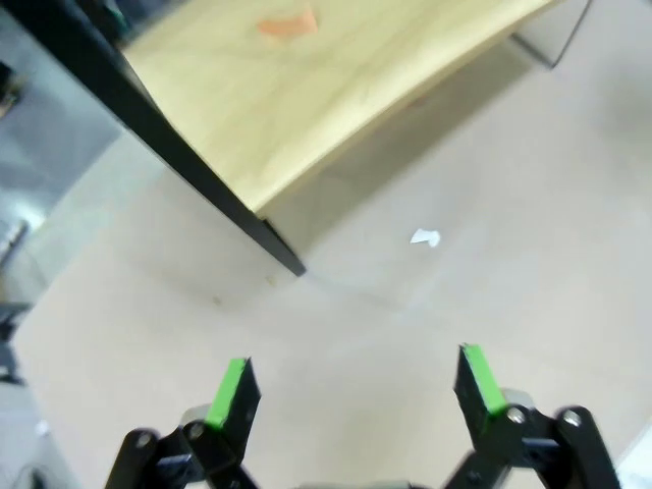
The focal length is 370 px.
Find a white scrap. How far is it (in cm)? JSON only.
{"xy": [422, 236], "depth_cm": 34.2}
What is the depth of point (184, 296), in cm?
36.0
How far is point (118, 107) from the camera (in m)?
0.085
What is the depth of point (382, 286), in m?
0.338
